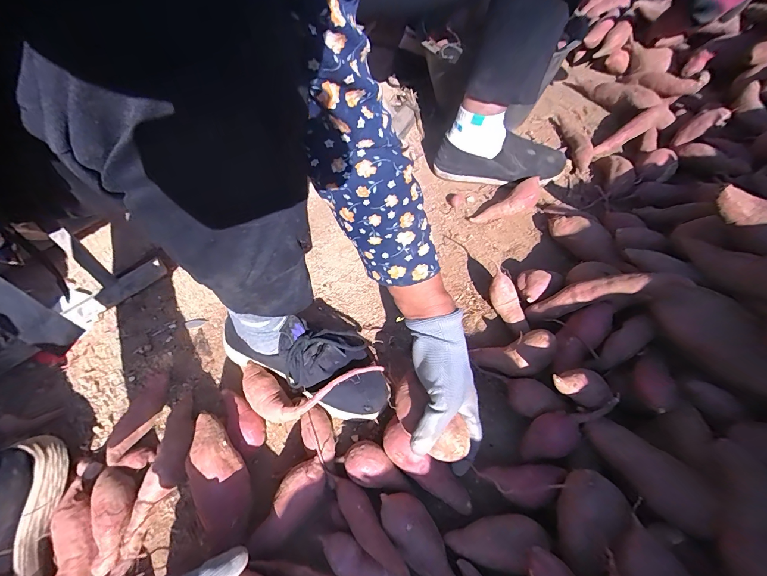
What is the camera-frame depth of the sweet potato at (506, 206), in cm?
58.3
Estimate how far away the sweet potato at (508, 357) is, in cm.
43.0
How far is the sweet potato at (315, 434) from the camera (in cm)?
39.9
